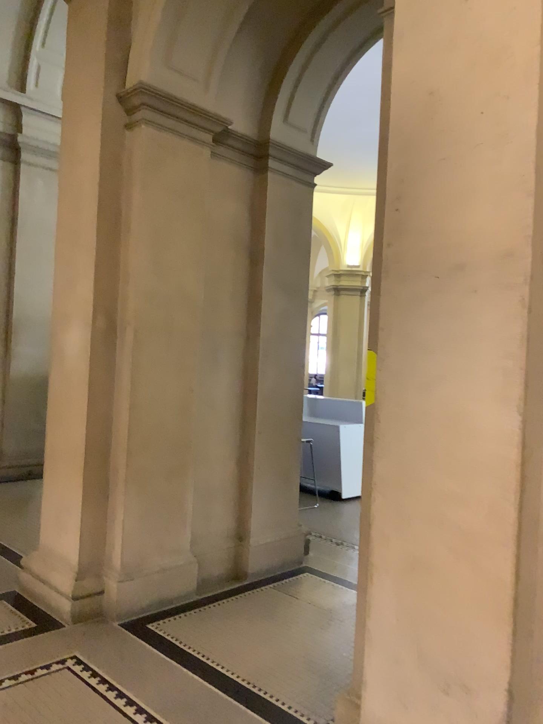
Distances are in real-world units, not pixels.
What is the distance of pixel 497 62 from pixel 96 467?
3.08m

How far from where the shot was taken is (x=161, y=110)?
3742 millimetres

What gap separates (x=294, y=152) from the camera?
15.1 ft

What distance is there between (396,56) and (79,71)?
8.07ft

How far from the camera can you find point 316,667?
312 centimetres

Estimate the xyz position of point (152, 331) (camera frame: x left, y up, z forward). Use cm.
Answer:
(74, 15, 377)

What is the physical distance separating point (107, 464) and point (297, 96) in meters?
2.97

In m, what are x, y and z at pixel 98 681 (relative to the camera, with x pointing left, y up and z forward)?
(0.83, -1.58, 2.90)

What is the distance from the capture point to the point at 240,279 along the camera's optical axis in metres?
4.47

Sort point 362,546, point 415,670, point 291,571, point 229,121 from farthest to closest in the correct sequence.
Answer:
point 291,571, point 229,121, point 362,546, point 415,670

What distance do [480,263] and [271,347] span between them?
273 cm

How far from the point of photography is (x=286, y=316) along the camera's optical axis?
15.1 ft

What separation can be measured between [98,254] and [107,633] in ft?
7.34

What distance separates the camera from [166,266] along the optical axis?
12.5 feet

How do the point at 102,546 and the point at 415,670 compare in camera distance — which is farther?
the point at 102,546

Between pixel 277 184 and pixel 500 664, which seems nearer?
pixel 500 664

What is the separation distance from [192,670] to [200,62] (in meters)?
3.59

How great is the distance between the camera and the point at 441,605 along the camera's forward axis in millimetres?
1969

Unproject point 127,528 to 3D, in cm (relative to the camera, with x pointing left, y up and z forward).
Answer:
(89, -109, 375)

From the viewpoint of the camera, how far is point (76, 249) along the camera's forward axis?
3.92 meters

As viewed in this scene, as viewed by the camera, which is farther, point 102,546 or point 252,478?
point 252,478

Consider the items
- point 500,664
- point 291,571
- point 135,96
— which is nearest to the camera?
point 500,664

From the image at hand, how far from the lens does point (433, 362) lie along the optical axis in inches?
79.9
